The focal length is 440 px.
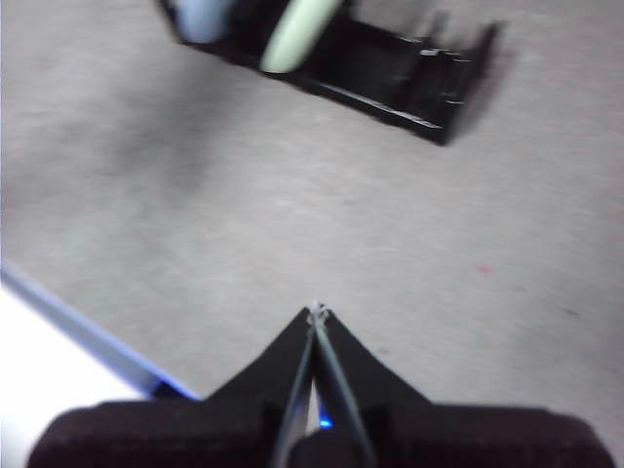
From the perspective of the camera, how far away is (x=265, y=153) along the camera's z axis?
528 mm

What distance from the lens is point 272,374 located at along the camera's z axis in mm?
88

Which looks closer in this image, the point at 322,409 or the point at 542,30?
the point at 322,409

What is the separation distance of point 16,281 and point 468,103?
1.846 feet

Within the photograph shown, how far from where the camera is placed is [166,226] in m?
0.506

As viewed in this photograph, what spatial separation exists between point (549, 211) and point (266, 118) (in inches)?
13.36

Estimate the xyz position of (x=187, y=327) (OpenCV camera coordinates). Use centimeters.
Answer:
(-13.9, 9.9, 46.2)

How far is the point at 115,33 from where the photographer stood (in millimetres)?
627

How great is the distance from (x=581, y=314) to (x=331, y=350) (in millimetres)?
409

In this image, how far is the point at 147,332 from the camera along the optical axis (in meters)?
0.464

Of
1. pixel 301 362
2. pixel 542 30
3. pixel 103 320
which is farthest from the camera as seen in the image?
pixel 542 30

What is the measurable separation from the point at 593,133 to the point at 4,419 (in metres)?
0.696

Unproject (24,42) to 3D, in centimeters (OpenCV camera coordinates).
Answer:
(-43.1, -27.8, 64.1)

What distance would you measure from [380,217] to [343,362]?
1.295 ft

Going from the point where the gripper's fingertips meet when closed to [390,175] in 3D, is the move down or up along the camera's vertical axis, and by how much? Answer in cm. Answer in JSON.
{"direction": "up", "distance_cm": 9.2}

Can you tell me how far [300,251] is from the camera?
479 millimetres

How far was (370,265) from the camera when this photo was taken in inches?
18.29

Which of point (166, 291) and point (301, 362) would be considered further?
point (166, 291)

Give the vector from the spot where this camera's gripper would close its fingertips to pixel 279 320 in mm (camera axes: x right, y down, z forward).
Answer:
(-42, 65, 321)

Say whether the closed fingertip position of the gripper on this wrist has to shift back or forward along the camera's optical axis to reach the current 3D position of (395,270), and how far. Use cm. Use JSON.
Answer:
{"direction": "forward", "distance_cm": 32.6}

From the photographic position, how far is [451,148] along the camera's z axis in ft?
1.651

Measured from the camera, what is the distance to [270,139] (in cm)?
53.4

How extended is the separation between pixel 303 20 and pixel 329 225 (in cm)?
20.8

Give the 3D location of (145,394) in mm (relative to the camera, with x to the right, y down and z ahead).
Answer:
(-175, 163, 444)

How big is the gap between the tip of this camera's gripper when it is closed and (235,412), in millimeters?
79

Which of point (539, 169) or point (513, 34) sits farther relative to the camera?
point (513, 34)

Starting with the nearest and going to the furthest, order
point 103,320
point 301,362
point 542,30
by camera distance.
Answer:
point 301,362 → point 103,320 → point 542,30
